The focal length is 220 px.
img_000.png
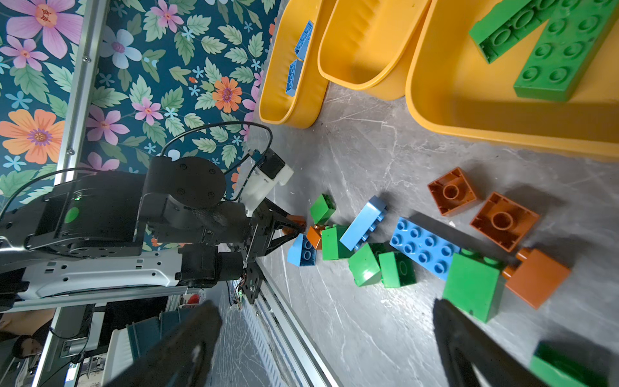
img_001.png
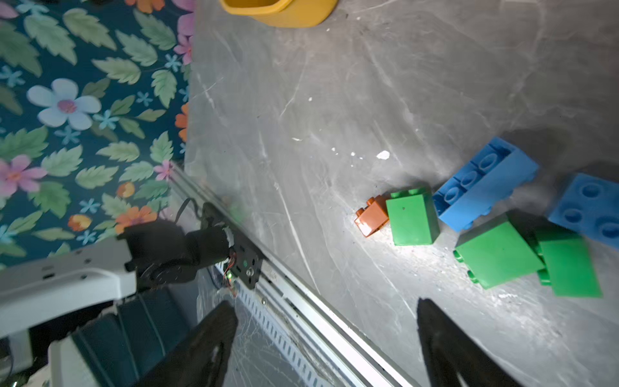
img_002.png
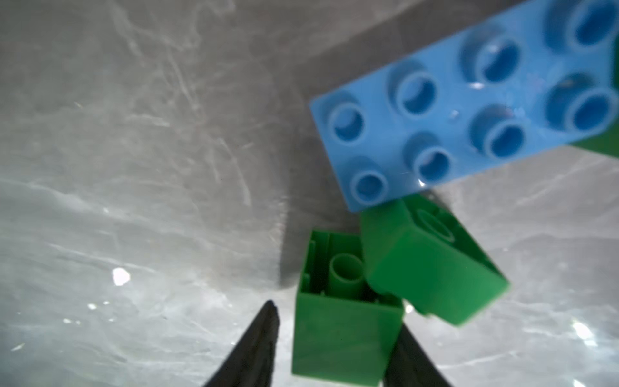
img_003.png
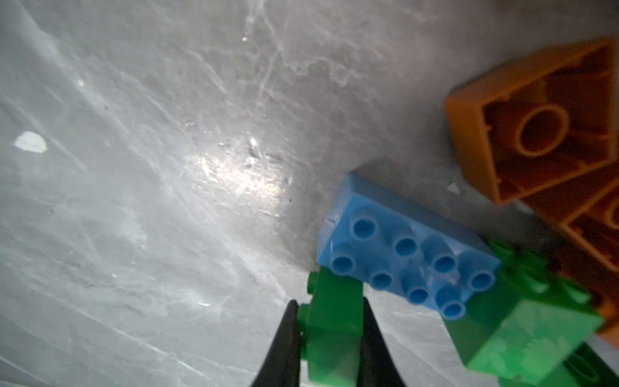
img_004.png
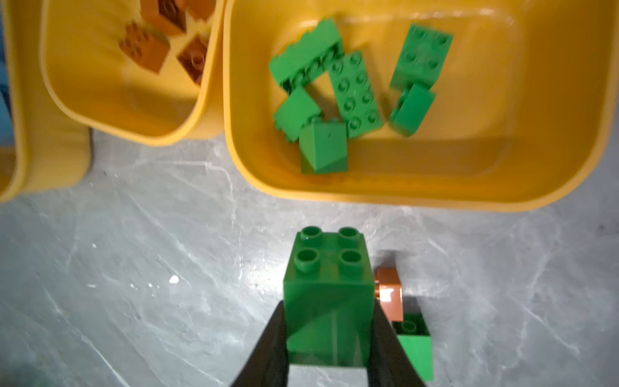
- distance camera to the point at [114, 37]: 22.2 centimeters
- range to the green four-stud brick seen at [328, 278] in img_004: 7.4 centimeters
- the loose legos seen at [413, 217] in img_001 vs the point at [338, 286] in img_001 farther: The point at [338, 286] in img_001
